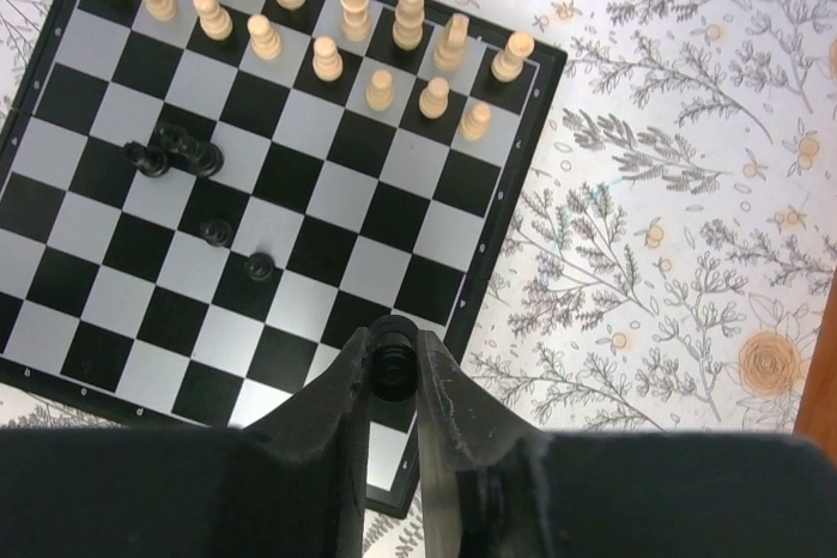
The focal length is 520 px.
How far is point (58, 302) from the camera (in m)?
0.279
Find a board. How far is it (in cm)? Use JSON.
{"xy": [96, 309], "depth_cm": 28.0}
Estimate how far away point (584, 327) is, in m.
0.313
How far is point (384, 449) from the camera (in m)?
0.288
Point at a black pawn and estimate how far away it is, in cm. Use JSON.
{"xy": [149, 157], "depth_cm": 27.1}
